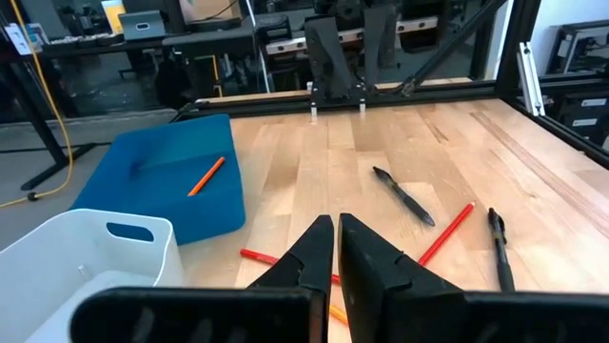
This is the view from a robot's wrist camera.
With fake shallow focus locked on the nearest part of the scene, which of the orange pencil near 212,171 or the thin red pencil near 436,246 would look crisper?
The thin red pencil
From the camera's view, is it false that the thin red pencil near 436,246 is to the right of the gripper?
No
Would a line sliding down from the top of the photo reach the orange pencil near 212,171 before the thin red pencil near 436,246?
Yes
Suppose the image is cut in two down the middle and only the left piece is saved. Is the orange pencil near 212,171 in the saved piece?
Yes
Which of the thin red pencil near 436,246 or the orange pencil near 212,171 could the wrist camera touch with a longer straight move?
The orange pencil
